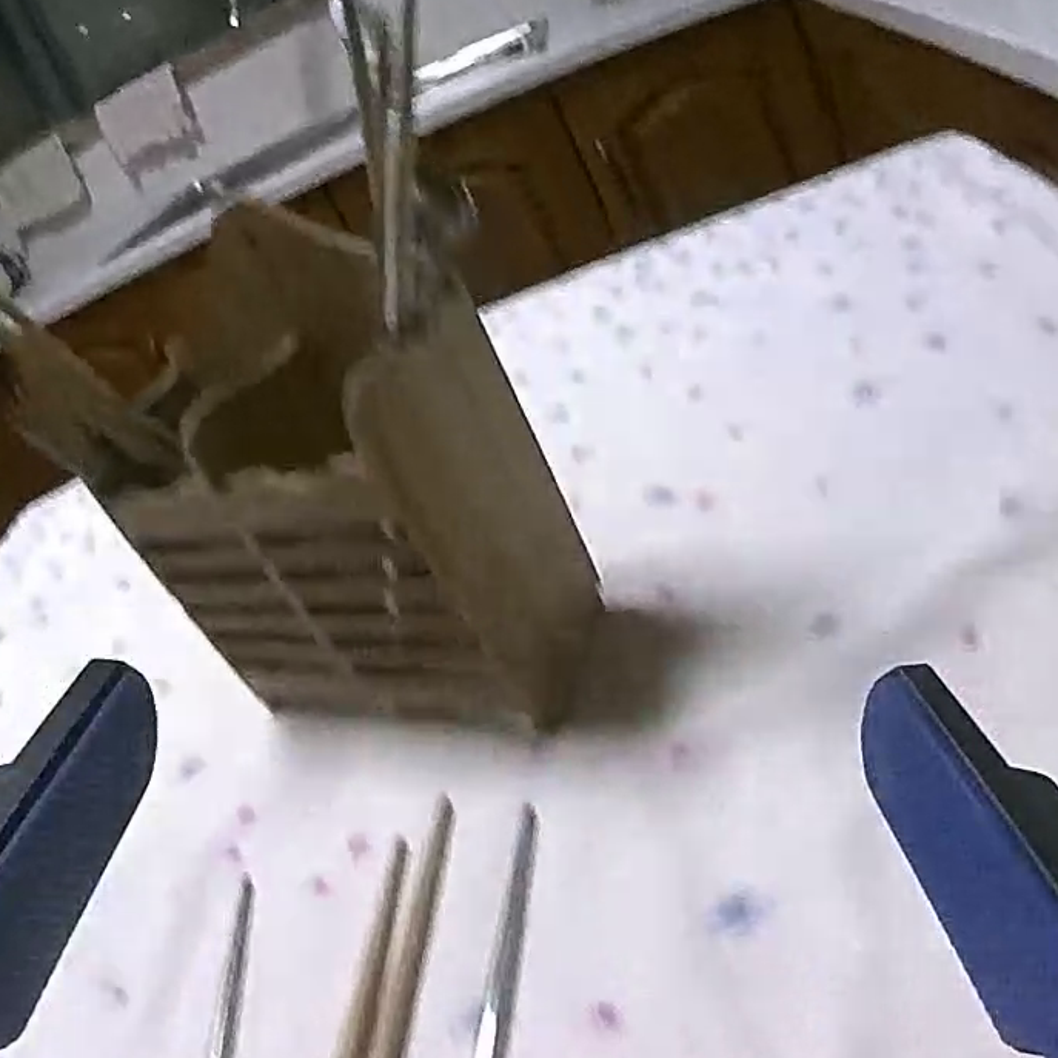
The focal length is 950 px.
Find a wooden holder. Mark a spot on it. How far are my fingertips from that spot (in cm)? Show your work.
Where the fingertips would meet: pixel (509, 667), depth ≈ 12.9 cm
Wooden holder: pixel (367, 533), depth ≈ 27.3 cm
Ahead = object depth - fingertip depth = 27.3 - 12.9 = 14.4 cm
Right of the fingertips ≈ -4.0 cm
Down from the fingertips ≈ 0.1 cm
Distance = √(ahead² + right² + down²) = √(14.4² + (-4.0)² + 0.1²) = 14.9 cm
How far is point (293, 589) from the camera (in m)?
0.309
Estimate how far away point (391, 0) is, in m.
1.708
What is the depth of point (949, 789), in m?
0.085
